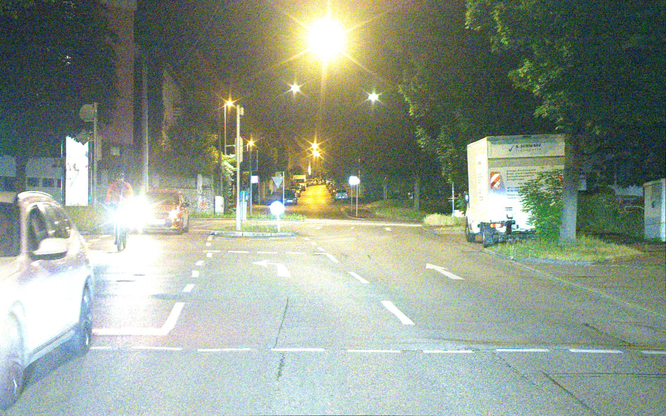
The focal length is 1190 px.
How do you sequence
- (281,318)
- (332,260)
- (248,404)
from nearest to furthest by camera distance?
(248,404)
(281,318)
(332,260)

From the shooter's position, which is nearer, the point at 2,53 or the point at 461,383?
the point at 461,383

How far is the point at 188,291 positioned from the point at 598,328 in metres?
6.52

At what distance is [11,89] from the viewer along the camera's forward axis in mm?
48193

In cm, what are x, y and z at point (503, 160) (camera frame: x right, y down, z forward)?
(458, -115, 3153)

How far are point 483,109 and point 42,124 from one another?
1842 cm

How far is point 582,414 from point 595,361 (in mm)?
2647

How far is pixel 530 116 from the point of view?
4337 centimetres

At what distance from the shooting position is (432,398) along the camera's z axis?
29.4ft

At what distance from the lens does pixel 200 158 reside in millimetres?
73821

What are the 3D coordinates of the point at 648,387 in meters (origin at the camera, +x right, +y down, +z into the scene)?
(2.55, 1.47, 9.55)

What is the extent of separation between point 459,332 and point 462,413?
492cm

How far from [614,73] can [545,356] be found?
686 inches

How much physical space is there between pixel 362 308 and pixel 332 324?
222 cm

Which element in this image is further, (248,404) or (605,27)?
(605,27)

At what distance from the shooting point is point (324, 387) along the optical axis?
945cm

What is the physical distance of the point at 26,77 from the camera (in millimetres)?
48077

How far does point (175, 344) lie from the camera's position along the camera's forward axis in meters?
11.9

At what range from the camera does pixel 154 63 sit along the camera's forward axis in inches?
2715

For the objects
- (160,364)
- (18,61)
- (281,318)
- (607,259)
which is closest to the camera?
(160,364)

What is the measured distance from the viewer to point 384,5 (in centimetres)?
4523

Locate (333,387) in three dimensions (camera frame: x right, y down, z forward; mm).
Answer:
(18, 1433, 9362)

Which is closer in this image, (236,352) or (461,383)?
(461,383)
